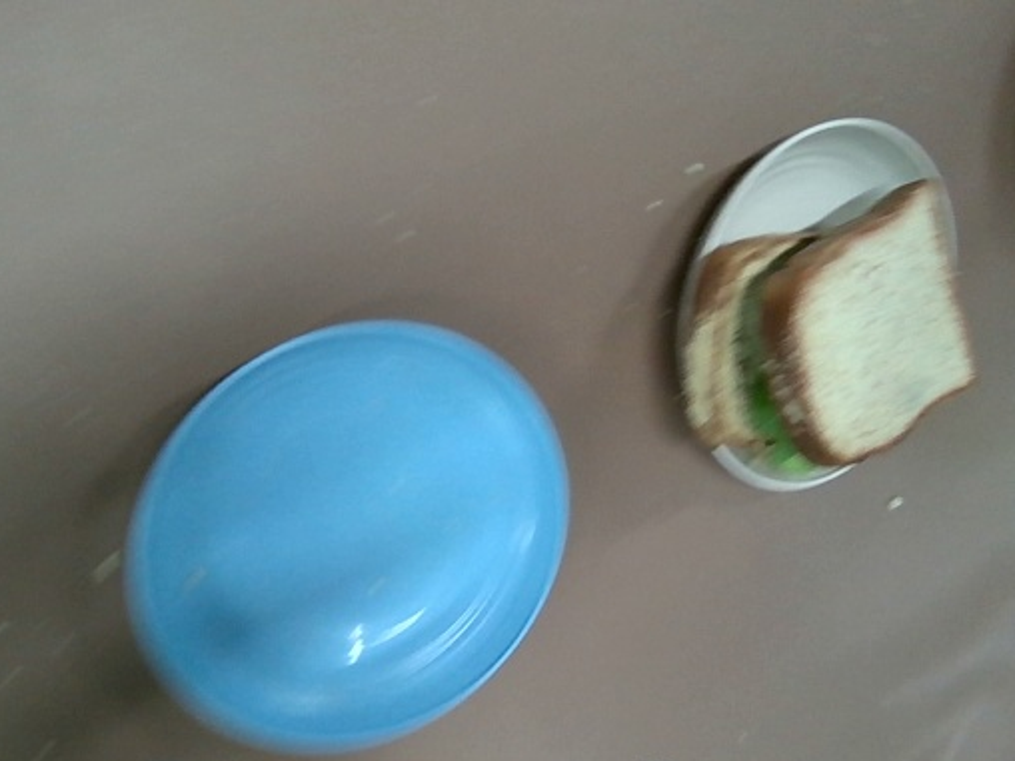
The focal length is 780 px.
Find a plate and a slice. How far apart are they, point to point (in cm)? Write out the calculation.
Plate: at (346, 538), depth ~ 36.0 cm
Slice: at (866, 340), depth ~ 36.8 cm
Gap across the image ~ 26.4 cm
Depth gap = 36.8 - 36.0 = 0.8 cm
Total distance = sqrt(gap across the image**2 + depth gap**2) = sqrt(26.4**2 + 0.8**2) = 26.4 cm
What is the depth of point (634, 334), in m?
0.403
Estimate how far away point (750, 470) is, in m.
0.431
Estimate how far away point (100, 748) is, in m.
0.344
